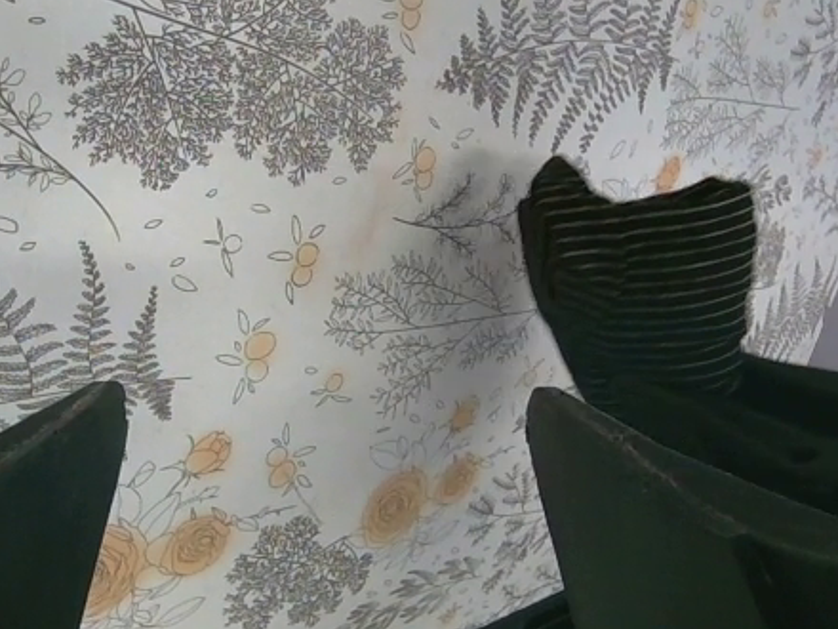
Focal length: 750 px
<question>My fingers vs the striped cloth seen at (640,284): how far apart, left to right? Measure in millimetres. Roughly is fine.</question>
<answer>Right: 106 mm</answer>
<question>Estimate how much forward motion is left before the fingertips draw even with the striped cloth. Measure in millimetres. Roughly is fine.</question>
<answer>88 mm</answer>
